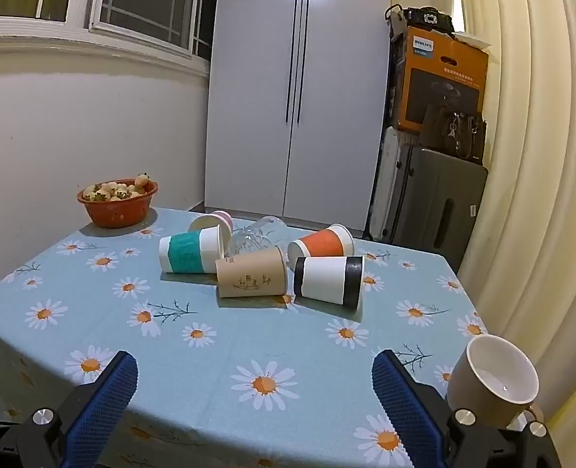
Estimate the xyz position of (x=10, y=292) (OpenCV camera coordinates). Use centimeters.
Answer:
(-42.5, 7.5, 31.1)

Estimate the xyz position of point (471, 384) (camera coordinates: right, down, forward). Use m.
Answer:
(0.174, 0.129, 0.214)

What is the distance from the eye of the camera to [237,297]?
40.0 cm

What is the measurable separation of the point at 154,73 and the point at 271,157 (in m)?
0.82

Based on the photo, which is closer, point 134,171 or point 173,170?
point 134,171

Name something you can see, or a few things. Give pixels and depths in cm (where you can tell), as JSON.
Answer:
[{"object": "teal-banded cup", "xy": [190, 254], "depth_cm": 40.8}, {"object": "orange cup", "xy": [323, 242], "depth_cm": 47.0}, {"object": "brown paper cup", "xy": [251, 278], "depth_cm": 37.3}, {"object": "black-and-white cup", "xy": [330, 281], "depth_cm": 38.5}, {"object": "beige mug", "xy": [494, 381]}, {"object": "clear glass", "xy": [256, 234]}]

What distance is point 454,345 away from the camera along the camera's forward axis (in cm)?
35.1

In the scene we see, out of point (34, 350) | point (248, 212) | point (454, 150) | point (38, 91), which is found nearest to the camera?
point (34, 350)

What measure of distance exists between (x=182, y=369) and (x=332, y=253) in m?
0.29

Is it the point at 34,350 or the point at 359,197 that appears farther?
the point at 359,197

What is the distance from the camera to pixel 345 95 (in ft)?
5.01

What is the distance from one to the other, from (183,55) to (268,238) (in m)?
1.35

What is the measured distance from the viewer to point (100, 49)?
72.0 cm

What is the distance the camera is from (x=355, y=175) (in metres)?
1.68

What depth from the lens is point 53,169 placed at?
681 mm

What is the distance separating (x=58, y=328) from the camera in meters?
0.28

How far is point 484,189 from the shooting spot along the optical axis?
1093 mm

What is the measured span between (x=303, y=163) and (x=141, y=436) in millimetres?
1610
